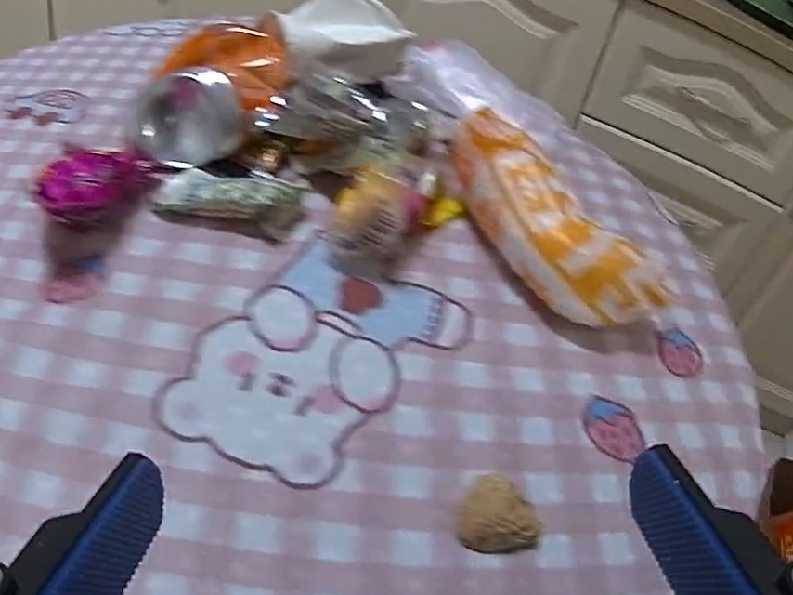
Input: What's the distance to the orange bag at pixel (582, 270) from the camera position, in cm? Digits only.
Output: 23.1
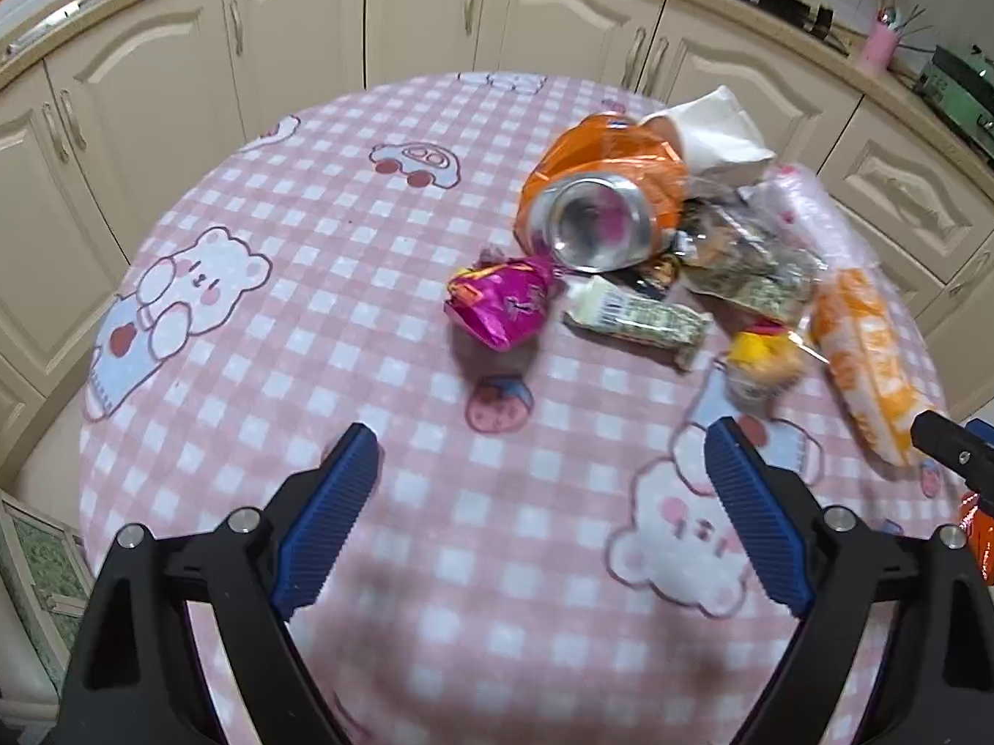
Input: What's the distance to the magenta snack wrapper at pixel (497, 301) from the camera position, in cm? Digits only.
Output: 18.0
